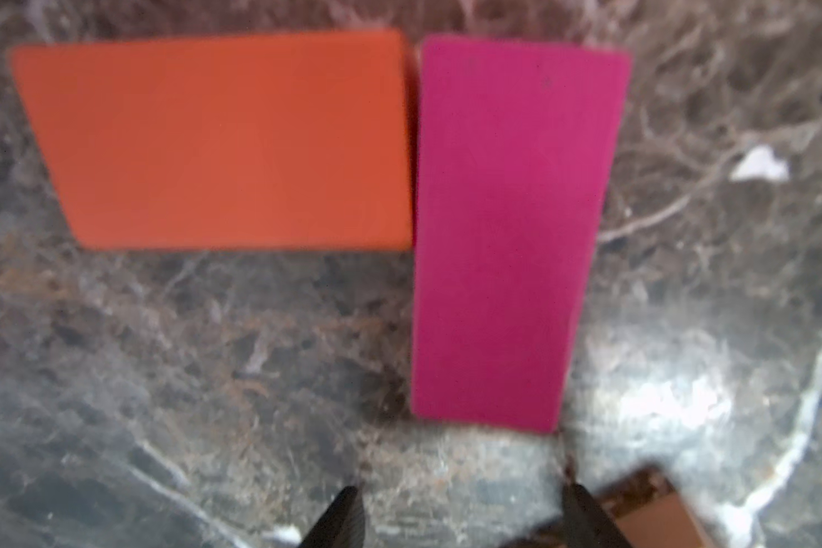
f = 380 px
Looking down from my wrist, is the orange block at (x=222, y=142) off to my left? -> Yes
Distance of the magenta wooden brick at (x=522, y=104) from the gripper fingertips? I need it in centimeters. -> 8.7
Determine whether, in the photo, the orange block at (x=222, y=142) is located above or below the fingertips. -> Above
